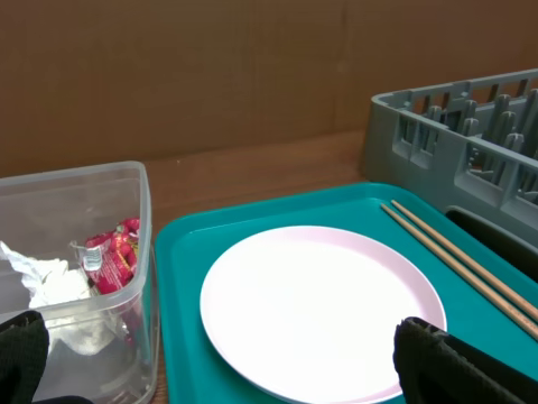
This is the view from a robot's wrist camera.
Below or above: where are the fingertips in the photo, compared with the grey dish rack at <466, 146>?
Below
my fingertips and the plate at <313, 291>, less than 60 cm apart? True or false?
True
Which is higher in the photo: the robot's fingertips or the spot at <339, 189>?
The spot at <339, 189>
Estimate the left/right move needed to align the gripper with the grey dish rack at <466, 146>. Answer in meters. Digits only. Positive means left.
-0.234
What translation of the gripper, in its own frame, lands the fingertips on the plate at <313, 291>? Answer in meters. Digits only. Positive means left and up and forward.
[-0.078, -0.134, 0.178]
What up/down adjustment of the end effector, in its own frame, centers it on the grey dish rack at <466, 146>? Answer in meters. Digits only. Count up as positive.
-0.032
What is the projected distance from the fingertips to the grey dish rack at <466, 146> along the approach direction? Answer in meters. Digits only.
0.265
